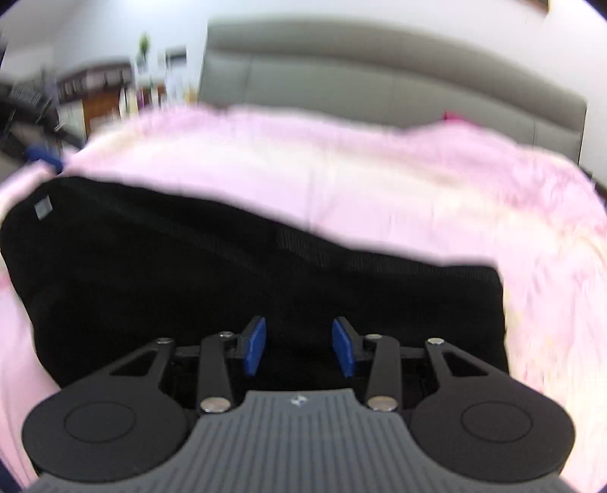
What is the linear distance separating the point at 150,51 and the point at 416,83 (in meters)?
1.630

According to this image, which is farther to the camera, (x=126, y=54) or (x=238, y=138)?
(x=126, y=54)

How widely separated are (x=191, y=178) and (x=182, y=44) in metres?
1.445

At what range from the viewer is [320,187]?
47.3 centimetres

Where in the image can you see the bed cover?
[341, 178]

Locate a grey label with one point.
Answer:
(42,209)

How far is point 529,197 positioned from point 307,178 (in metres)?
0.585

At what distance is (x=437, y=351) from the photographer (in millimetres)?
79

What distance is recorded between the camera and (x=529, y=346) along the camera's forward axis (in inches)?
8.28

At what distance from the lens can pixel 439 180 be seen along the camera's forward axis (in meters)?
0.541

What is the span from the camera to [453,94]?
0.881 meters

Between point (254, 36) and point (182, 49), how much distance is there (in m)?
0.572

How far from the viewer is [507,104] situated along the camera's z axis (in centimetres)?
82.2

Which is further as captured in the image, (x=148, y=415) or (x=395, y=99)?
(x=395, y=99)

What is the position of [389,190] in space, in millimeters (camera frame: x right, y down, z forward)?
(154, -115, 485)

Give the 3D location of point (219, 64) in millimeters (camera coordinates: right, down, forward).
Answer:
(-413, -932, 1111)

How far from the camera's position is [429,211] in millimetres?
449

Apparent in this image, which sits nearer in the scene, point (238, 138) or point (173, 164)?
point (173, 164)

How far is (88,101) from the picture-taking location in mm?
1160

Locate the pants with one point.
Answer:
(189, 273)
